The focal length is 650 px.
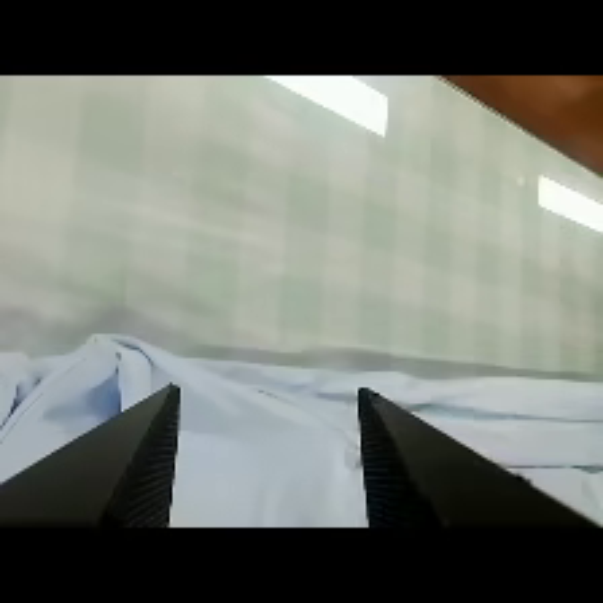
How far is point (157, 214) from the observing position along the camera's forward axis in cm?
39.4

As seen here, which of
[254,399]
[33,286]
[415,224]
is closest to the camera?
[33,286]

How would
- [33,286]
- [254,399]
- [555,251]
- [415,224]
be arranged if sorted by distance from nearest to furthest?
1. [33,286]
2. [254,399]
3. [415,224]
4. [555,251]

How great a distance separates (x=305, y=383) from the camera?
18.06 inches

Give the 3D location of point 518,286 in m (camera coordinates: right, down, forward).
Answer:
(0.234, -0.025, 0.637)

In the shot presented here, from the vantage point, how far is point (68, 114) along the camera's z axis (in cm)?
36.2

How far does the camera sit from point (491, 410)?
1.941 feet

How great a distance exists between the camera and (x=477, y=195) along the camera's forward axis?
0.606 meters

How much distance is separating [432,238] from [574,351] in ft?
0.827

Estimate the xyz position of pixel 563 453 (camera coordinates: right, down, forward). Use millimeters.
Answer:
(290, 145, 664)

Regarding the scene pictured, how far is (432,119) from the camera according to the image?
22.45 inches

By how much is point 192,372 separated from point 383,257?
198 millimetres

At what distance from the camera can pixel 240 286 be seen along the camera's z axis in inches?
16.92

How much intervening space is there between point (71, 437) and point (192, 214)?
0.505 ft

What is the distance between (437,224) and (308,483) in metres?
0.255

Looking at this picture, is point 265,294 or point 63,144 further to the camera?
point 265,294

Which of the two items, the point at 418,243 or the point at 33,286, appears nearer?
the point at 33,286

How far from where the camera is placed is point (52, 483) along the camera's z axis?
7.9 centimetres

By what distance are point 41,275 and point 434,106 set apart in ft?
1.265

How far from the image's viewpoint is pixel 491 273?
61.0 cm

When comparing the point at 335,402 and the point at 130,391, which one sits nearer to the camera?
the point at 130,391

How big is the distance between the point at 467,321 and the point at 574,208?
0.244 metres

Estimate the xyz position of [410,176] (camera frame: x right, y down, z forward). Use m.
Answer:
(0.110, -0.115, 0.548)
